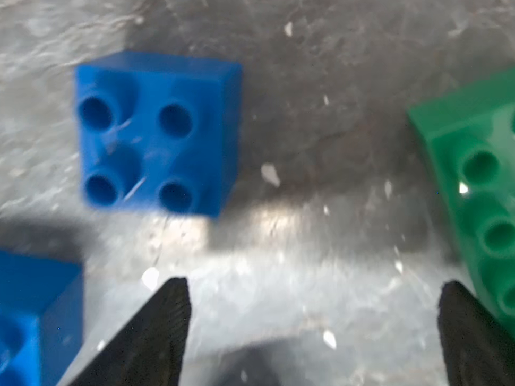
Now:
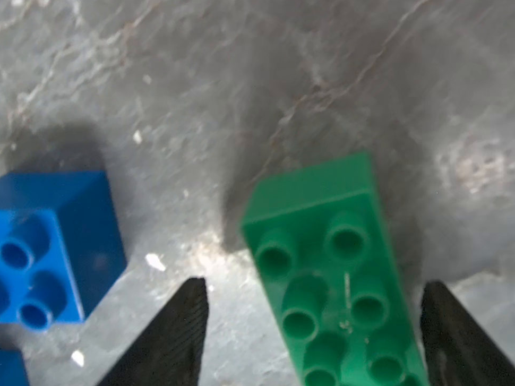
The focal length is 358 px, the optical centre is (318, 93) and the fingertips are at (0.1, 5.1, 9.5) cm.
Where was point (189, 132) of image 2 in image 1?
[348, 31]
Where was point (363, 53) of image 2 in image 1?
out of view
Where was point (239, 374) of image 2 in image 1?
[329, 309]
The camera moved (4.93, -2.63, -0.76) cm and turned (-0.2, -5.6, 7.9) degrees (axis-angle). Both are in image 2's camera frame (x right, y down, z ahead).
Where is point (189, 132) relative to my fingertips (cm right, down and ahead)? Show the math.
Match in image 1: (348, 31)
Lens distortion: small
Without the rotation = (348, 31) rotated by (0.2, 5.6, -7.9) degrees = (374, 23)
Shift in x = 374 − 189 = 185 px
Pixels from centre = 374 − 318 = 56 px
Depth = (focal length × move right − pixels from centre × move ahead) / shift = (358 × 4.93 − 56 × (-0.76)) / 185 = (1764.94 − (-42.56)) / 185 = 1807.5 / 185 = 9.8 cm
Right of the camera = (x − centre x) × depth / focal length = (189 − 318) × 9.8 / 358 = -3.5 cm
Down from the camera = (y − centre y) × depth / focal length = (132 − 93) × 9.8 / 358 = 1.1 cm
From the fingertips = (right, down, depth) − fingertips = (-3.5, 1.1, 9.8) − (0.1, 5.1, 9.5) = (-3.6, -4.0, 0.3) cm
Between the fingers? no
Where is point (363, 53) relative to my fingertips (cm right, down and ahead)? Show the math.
Match in image 1: out of view, so can't triangulate
Depth ≈ 8.7 cm
Right of the camera = (x − centre x) × depth / focal length = (363 − 318) × 8.7 / 358 = 1.1 cm
Down from the camera = (y − centre y) × depth / focal length = (53 − 93) × 8.7 / 358 = -1.0 cm
From the fingertips = (right, down, depth) − fingertips = (1.1, -1.0, 8.7) − (0.1, 5.1, 9.5) = (1.0, -6.1, -0.8) cm
Between the fingers? no
